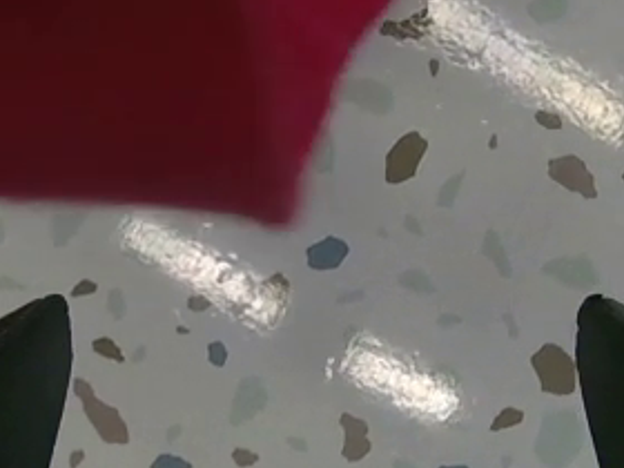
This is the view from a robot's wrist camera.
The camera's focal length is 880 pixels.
How far is the spot at (542, 393) from me, looking through this camera?
a) 22.1 inches
b) 13.0 inches
Answer:
b
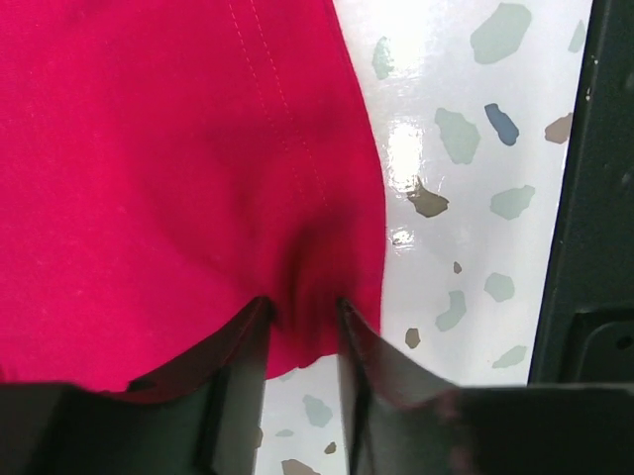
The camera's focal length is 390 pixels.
How far is the spot at (362, 216) from me, looking through this camera?
a) 3.1 inches
b) 5.3 inches
Answer:
b
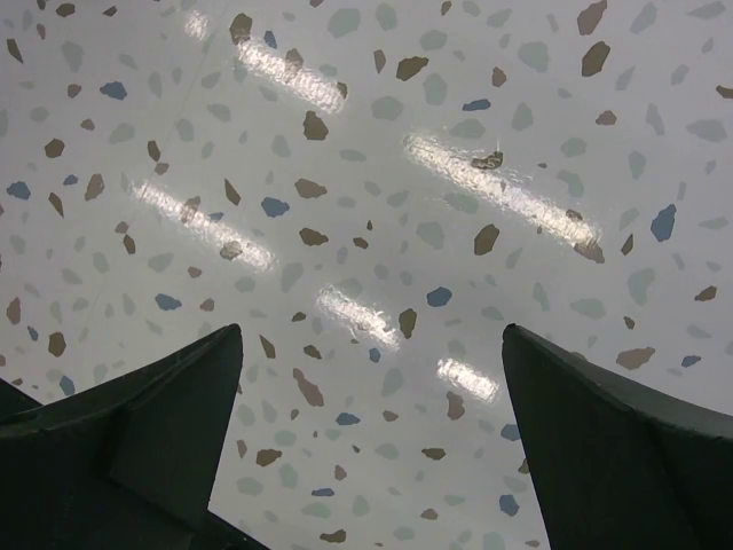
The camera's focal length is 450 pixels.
How far is the spot at (205, 330) from me, looking through this camera?
a) 12.2 inches
b) 5.8 inches
c) 25.7 inches
Answer:
a
